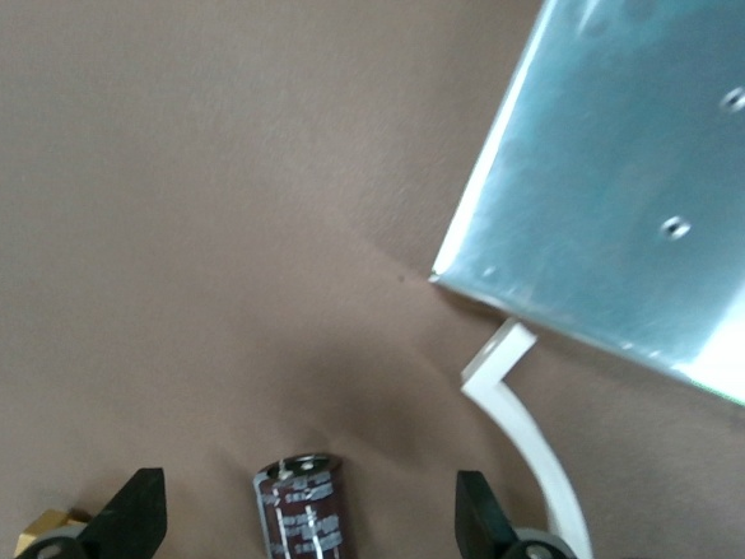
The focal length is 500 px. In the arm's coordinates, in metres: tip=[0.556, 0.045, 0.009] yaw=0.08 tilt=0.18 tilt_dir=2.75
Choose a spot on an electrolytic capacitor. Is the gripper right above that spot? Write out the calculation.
Electrolytic capacitor: pixel (307, 531)
Spot straight below the gripper: (310, 497)
Error right in the image ≈ -0.001 m
Error up in the image ≈ -0.010 m
Image right, in the arm's axes = (cos(yaw), sin(yaw)) = (cos(0.08), sin(0.08)) = (0.997, 0.080)
Image up, in the arm's axes = (-sin(yaw), cos(yaw)) = (-0.080, 0.997)
Move = error right × image right + error up × image up = -0.001 × (0.997, 0.080) + (-0.010) × (-0.080, 0.997) = (0.000, -0.010) m
Target = tip + move = (0.556, 0.045) + (0.000, -0.010) = (0.556, 0.035) m
Length of the move = √(0.000² + (-0.010)²) = 0.010 m
Lined up (within 0.02 m)? 0.010 < 0.02, so yes
